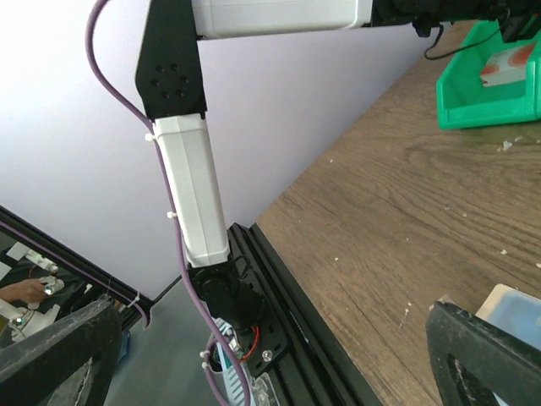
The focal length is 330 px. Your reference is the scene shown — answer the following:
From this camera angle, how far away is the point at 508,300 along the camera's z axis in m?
0.30

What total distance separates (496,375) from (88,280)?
2.584 ft

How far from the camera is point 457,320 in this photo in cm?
8.0

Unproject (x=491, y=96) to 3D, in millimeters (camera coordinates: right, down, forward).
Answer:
(336, -160, 492)

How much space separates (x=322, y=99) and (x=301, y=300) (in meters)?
0.47

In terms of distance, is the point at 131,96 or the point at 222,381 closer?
the point at 222,381

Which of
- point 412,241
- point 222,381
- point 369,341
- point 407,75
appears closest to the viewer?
point 369,341

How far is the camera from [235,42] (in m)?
0.66

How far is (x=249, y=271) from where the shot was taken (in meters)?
0.60

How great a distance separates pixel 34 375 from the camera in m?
0.06

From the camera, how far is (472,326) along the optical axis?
0.08m

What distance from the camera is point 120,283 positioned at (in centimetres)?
74.7

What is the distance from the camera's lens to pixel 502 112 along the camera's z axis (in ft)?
1.36

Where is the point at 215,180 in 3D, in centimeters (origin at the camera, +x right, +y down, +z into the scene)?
(-6.2, -2.6, 38.4)

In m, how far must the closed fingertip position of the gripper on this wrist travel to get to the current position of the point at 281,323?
0.40

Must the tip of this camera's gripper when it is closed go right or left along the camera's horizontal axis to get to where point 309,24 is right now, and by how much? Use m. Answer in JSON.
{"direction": "right", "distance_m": 0.040}

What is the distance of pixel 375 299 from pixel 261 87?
0.50 metres

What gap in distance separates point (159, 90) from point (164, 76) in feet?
0.05

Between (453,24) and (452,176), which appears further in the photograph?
(453,24)

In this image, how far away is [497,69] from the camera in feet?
1.61

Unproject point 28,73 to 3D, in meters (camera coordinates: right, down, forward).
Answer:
(-0.418, -0.225, 0.566)

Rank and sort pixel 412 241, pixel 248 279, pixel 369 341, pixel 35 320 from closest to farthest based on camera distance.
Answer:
1. pixel 369 341
2. pixel 412 241
3. pixel 248 279
4. pixel 35 320

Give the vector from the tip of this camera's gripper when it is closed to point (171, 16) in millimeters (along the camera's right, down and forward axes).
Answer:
(-89, -201, 198)

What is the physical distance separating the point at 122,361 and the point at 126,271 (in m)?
0.19

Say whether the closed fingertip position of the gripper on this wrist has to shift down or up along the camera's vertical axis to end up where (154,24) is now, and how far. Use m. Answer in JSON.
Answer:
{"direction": "up", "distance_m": 0.195}

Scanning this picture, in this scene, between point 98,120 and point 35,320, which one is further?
point 35,320

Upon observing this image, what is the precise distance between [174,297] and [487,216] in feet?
2.07
